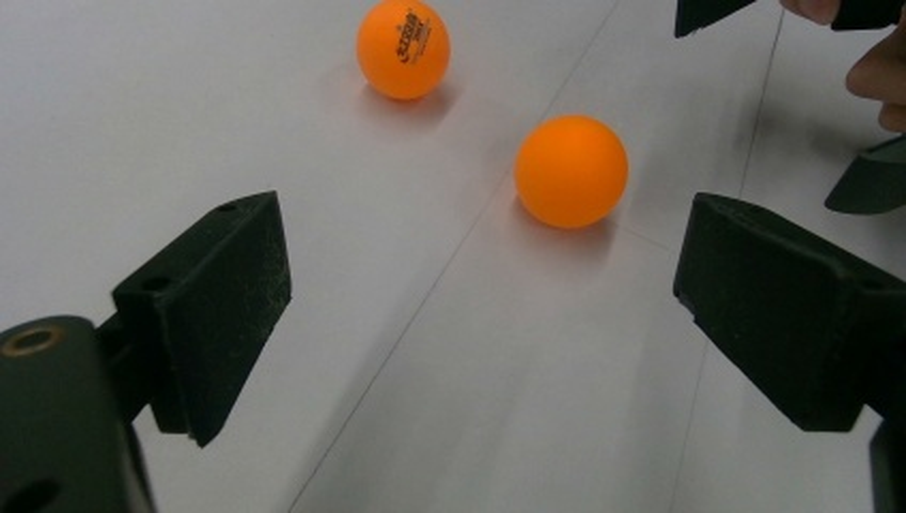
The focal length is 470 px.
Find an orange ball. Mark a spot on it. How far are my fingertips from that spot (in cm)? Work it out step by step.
Where the fingertips would meet: pixel (473, 236), depth ~ 10.8 cm
Orange ball: pixel (404, 39), depth ~ 18.0 cm
Forward = object depth - fingertip depth = 18.0 - 10.8 = 7.2 cm
Right of the fingertips ~ -2.3 cm
Down from the fingertips ~ -8.0 cm
Distance = sqrt(forward**2 + right**2 + down**2) = sqrt(7.2**2 + (-2.3)**2 + (-8.0)**2) = 11.0 cm
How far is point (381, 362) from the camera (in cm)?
14.4
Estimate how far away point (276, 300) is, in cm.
9.3
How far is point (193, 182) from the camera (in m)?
0.173
